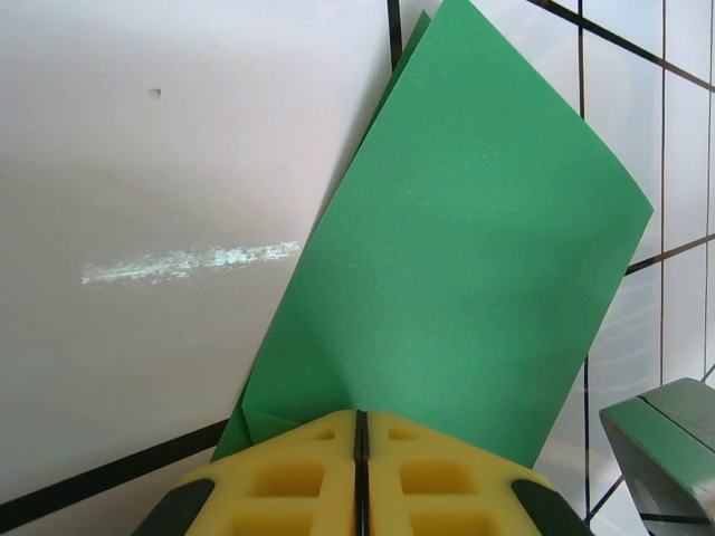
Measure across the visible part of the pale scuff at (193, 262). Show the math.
Real size ≈ 3.7 cm
Edges: (80, 279), (299, 248)
Apparent size = √((299 − 80)² + (279 − 248)²) = 221 px
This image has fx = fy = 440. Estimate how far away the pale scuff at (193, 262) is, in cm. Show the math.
Distance = focal length × real size ÷ apparent size = 440 × 3.7 ÷ 221 = 7.4 cm
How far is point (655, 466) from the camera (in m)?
0.090
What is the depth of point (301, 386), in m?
0.087
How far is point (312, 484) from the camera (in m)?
0.072
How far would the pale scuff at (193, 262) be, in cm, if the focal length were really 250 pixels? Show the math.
Distance = focal length × real size ÷ apparent size = 250 × 3.7 ÷ 221 = 4.2 cm
